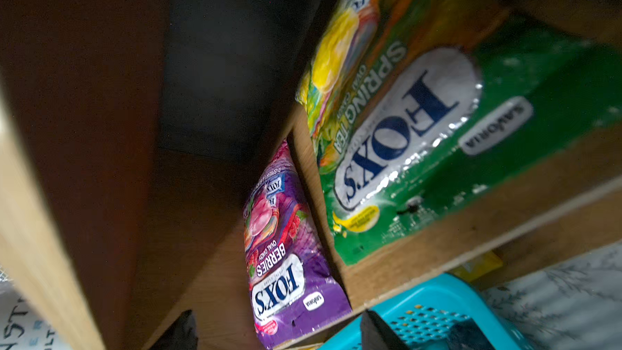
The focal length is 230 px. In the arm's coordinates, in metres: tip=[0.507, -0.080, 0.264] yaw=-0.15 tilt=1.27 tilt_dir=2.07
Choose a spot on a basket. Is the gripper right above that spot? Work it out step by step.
Basket: pixel (422, 312)
Where the gripper would land: (467, 312)
Offset right in the image ~ -0.051 m
Offset up in the image ~ -0.004 m
Image right, in the arm's axes = (cos(yaw), sin(yaw)) = (cos(-0.15), sin(-0.15)) = (0.989, -0.149)
Image up, in the arm's axes = (-sin(yaw), cos(yaw)) = (0.149, 0.989)
Move = offset right * image right + offset up * image up = -0.051 * (0.989, -0.149) + (-0.004) * (0.149, 0.989) = (-0.051, 0.004) m
New position = tip + move = (0.507, -0.080) + (-0.051, 0.004) = (0.456, -0.076) m
Length of the move = sqrt((-0.051)**2 + 0.004**2) = 0.051 m
Lined up (within 0.02 m)? 0.051 >= 0.02, so no
